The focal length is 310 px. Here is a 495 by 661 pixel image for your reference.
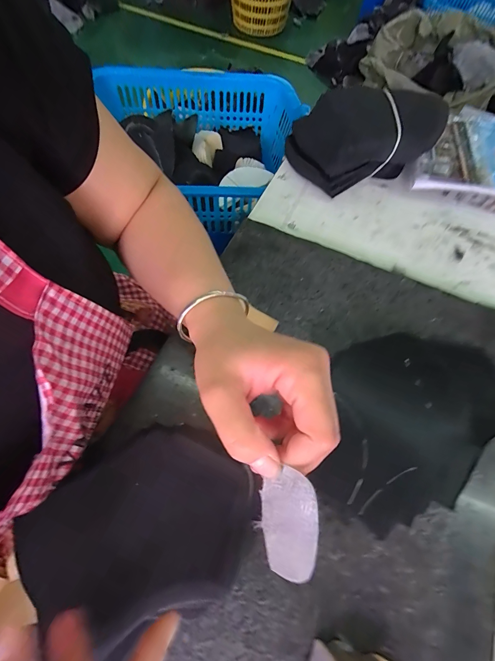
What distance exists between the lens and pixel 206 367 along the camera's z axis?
19.2cm

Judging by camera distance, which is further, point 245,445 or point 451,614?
point 451,614

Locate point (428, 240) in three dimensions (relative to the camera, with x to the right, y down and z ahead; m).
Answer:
(0.274, -0.136, 0.463)

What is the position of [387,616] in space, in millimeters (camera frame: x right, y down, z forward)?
(120, 245, 263)

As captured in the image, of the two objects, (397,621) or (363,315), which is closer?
(397,621)

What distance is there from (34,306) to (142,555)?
19.6 centimetres

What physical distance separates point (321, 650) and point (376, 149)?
0.54 metres

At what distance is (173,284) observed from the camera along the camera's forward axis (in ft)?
0.92

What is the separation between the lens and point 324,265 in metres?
0.40

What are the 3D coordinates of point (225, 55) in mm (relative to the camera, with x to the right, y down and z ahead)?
(-148, -1823, 2036)

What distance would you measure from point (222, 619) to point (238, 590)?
2.4 cm

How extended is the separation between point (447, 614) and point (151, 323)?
1.409 feet

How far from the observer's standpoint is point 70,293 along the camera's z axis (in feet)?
0.72

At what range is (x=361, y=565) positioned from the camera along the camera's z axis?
0.912 ft

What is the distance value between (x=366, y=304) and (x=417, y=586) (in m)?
0.28

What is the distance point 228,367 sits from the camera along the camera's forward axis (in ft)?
0.60

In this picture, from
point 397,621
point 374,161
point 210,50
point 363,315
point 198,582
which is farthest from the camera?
point 210,50

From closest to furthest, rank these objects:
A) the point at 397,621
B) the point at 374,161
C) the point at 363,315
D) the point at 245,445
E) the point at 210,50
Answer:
the point at 245,445
the point at 397,621
the point at 363,315
the point at 374,161
the point at 210,50

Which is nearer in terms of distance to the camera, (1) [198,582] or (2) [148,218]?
(1) [198,582]

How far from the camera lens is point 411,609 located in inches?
10.50

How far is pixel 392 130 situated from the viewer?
438mm

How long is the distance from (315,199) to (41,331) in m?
0.42

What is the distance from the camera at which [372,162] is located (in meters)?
0.43
